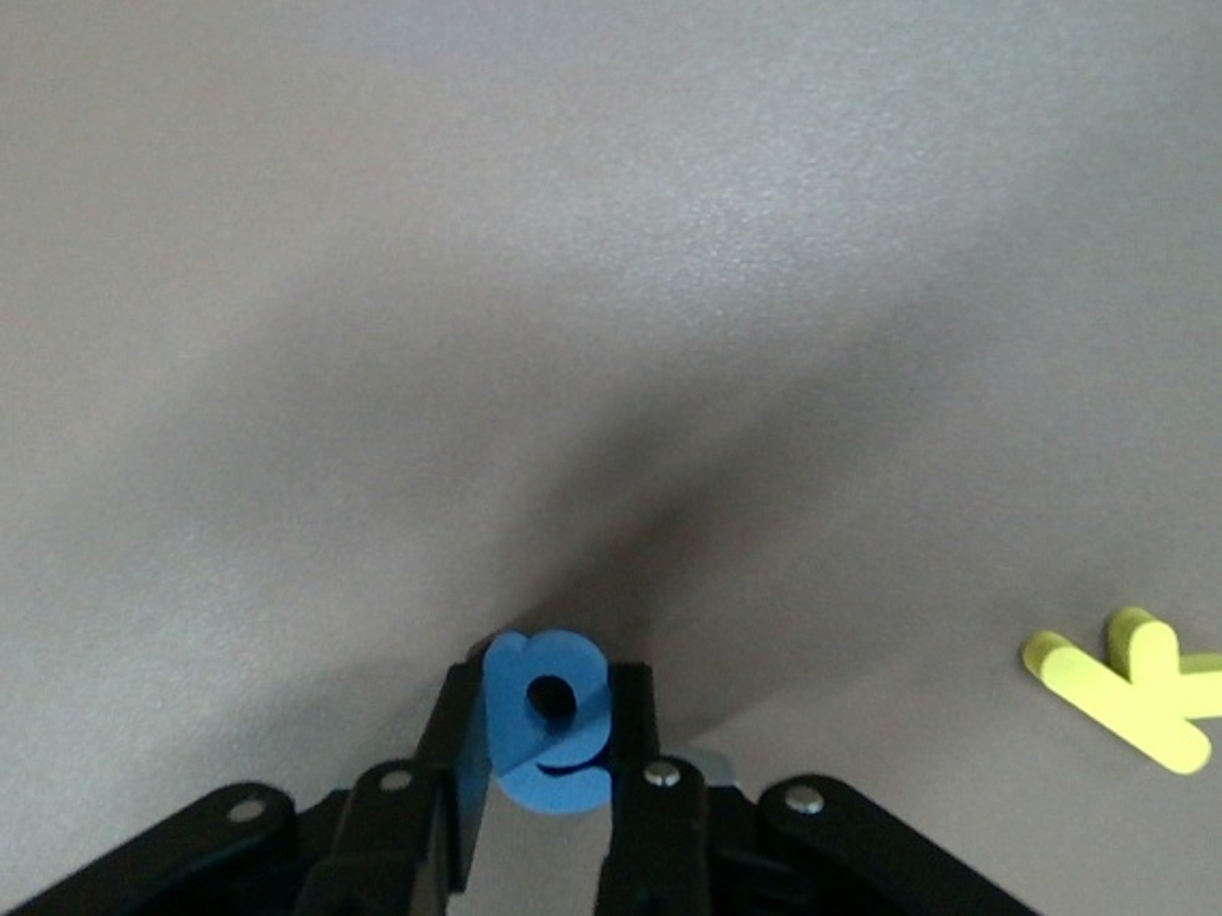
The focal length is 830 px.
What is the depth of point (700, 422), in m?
0.150
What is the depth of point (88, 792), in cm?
16.5
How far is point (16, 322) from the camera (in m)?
0.156
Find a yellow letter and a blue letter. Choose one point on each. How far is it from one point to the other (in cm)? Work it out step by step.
Yellow letter: at (1146, 679), depth ≈ 14.2 cm
Blue letter: at (553, 771), depth ≈ 14.6 cm
Difference in the image plane ≈ 10.4 cm
Depth difference = 14.6 - 14.2 = 0.4 cm
Straight-line distance = √(difference in the image plane² + depth difference²) = √(10.4² + 0.4²) = 10.4 cm
